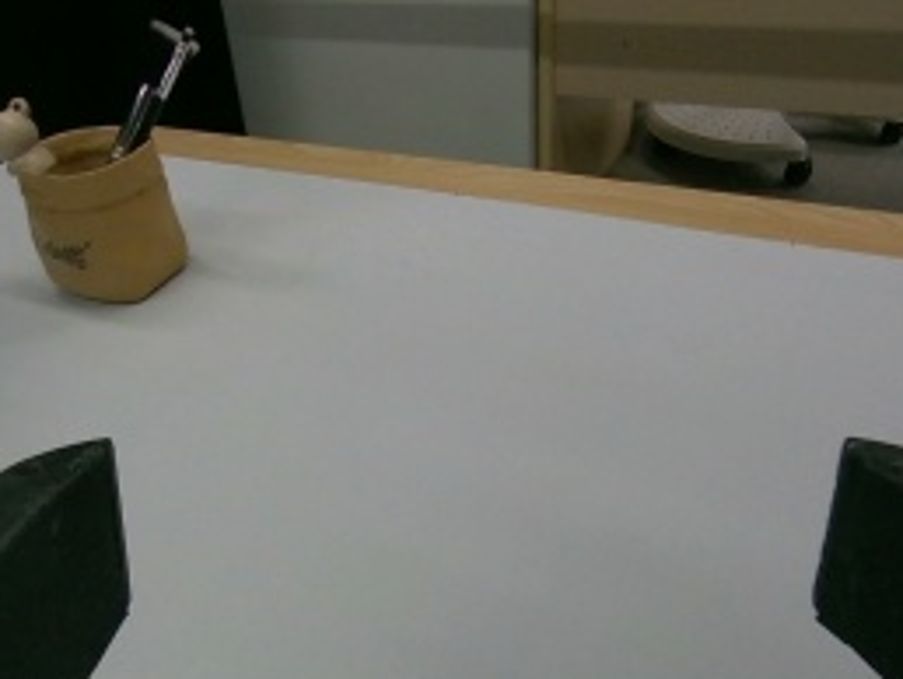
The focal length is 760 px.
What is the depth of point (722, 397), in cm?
31.4
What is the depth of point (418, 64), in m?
1.554
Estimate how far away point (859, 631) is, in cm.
8.5
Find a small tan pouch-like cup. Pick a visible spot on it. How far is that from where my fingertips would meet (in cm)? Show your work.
Where the fingertips would meet: at (460, 465), depth ≈ 11.2 cm
Small tan pouch-like cup: at (99, 211), depth ≈ 39.4 cm
Forward = object depth - fingertip depth = 39.4 - 11.2 = 28.2 cm
Right of the fingertips ≈ -16.5 cm
Down from the fingertips ≈ -11.5 cm
Total distance = sqrt(forward^2 + right^2 + down^2) = sqrt(28.2^2 + (-16.5)^2 + (-11.5)^2) = 34.6 cm
